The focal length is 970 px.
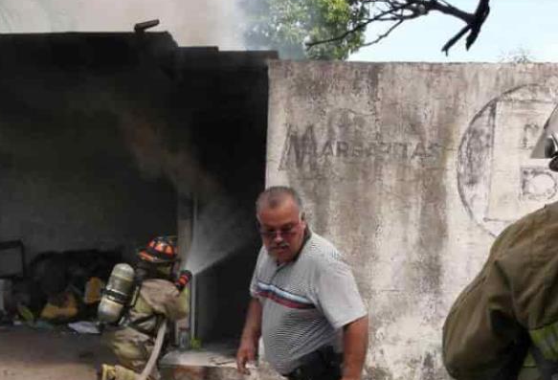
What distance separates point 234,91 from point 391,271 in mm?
2923

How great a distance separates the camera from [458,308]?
2.10 m

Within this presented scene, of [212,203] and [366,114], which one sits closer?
[366,114]

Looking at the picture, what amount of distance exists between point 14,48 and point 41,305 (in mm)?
4167

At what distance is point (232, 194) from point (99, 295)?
238 centimetres

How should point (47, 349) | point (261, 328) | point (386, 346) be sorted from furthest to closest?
point (47, 349), point (386, 346), point (261, 328)

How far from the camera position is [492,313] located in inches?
78.3

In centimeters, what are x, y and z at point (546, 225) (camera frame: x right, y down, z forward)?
(53, 7, 197)

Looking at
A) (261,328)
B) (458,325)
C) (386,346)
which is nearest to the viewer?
(458,325)

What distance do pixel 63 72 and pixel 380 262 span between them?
151 inches

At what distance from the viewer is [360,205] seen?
7.89m

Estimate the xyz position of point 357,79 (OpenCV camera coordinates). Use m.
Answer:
(0.62, -0.88, 7.93)

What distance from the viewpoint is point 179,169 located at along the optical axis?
10.2 meters

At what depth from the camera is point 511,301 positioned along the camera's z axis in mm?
1962

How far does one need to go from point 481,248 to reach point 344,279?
3.94 m

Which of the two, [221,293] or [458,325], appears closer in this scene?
[458,325]

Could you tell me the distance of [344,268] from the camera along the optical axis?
4.13 meters

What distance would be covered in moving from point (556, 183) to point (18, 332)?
6109 millimetres

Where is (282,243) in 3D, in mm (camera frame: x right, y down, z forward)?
(16, 227, 4120)

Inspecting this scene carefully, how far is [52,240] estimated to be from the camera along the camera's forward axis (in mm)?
12610

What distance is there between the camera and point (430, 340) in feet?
25.6

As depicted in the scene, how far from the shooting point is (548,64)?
7.81 meters

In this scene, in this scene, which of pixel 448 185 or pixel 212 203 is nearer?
pixel 448 185
